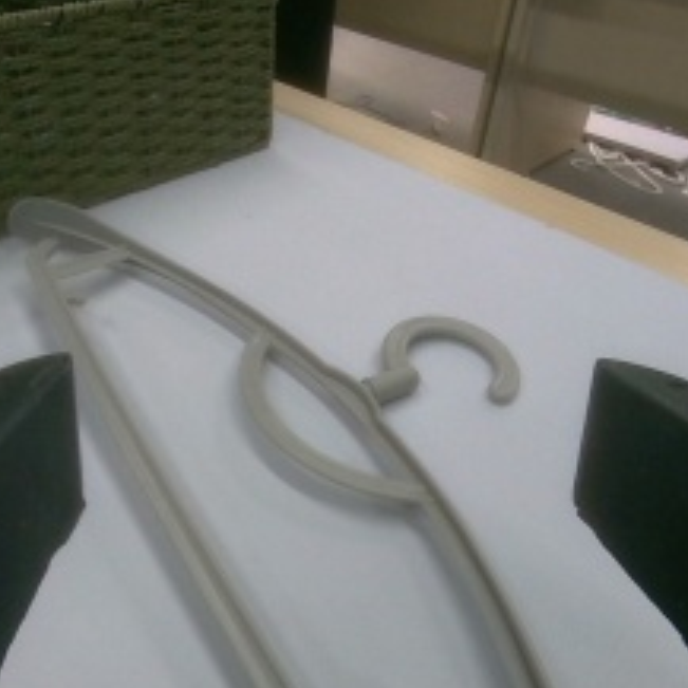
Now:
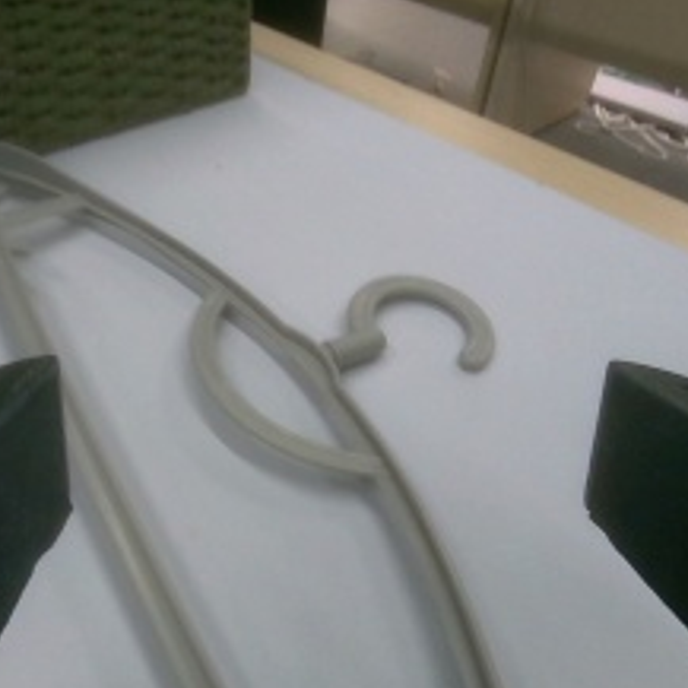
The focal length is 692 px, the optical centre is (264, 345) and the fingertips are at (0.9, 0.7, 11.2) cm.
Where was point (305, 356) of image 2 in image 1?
[346, 393]
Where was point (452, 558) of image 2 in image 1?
[496, 576]
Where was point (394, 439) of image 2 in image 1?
[435, 468]
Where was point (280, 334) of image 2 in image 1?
[321, 373]
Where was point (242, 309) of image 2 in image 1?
[284, 350]
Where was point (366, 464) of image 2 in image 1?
[410, 491]
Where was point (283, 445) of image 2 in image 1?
[332, 474]
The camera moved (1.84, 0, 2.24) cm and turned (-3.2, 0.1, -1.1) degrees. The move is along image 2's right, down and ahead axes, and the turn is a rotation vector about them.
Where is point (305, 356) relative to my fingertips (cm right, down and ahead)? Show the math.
Same point in image 1: (346, 393)
Lens distortion: small
With the camera's turn undone = (346, 393) rotated by (3.2, -0.1, 1.1) degrees = (344, 356)
Parallax in x = 344 - 305 = 39 px
Pixels from centre = 344 - 264 = 80 px
Depth = (focal length × move right - pixels from centre × move ahead) / parallax = (692 × 1.84 - 80 × 2.24) / 39 = (1273.28 - 179.2) / 39 = 1094.08 / 39 = 28.1 cm
Right of the camera = (x - centre x) × depth / focal length = (305 - 264) × 28.1 / 692 = 1.7 cm
Down from the camera = (y - centre y) × depth / focal length = (356 - 345) × 28.1 / 692 = 0.4 cm
From the fingertips = (right, down, depth) - fingertips = (1.7, 0.4, 28.1) - (0.9, 0.7, 11.2) = (0.8, -0.3, 16.9) cm
Would the fingertips close on that exact spot? no
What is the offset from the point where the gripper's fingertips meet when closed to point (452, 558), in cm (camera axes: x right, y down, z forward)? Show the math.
Same point in image 1: (496, 576)
Lens distortion: small
With the camera's turn undone = (496, 576) rotated by (3.2, -0.1, 1.1) degrees = (487, 538)
Parallax in x = 487 - 452 = 35 px
Pixels from centre = 487 - 264 = 223 px
Depth = (focal length × move right - pixels from centre × move ahead) / parallax = (692 × 1.84 - 223 × 2.24) / 35 = (1273.28 - 499.52) / 35 = 773.76 / 35 = 22.1 cm
Right of the camera = (x - centre x) × depth / focal length = (452 - 264) × 22.1 / 692 = 6.0 cm
Down from the camera = (y - centre y) × depth / focal length = (558 - 345) × 22.1 / 692 = 6.8 cm
From the fingertips = (right, down, depth) - fingertips = (6.0, 6.8, 22.1) - (0.9, 0.7, 11.2) = (5.1, 6.1, 10.9) cm
Would the fingertips close on that exact spot? no
